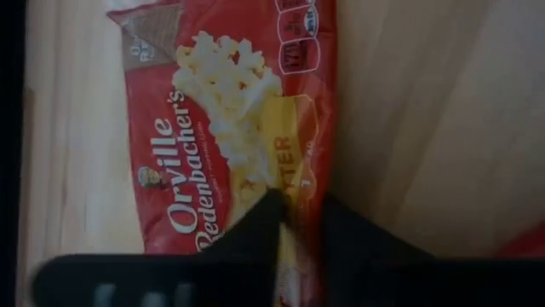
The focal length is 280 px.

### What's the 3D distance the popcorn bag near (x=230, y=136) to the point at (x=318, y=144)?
38 mm

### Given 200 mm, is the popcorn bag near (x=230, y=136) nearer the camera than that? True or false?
true

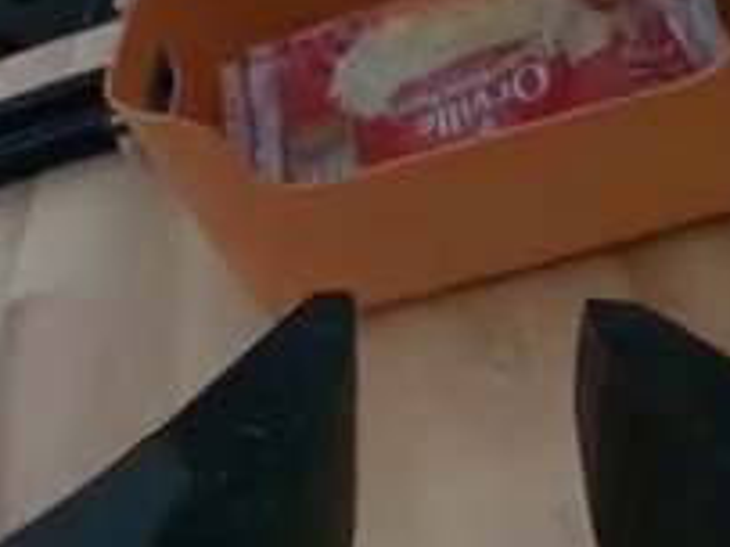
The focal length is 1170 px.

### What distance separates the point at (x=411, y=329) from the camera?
455 mm

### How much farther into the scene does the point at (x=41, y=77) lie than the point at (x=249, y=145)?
267 mm

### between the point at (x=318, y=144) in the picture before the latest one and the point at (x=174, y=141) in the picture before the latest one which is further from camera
the point at (x=174, y=141) in the picture before the latest one

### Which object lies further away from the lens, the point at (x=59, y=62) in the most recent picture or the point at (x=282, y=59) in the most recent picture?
the point at (x=59, y=62) in the most recent picture

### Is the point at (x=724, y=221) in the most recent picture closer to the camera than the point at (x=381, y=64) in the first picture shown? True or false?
false

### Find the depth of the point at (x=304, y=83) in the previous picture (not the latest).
96 mm

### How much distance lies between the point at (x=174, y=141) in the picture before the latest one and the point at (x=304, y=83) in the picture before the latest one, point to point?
64 mm

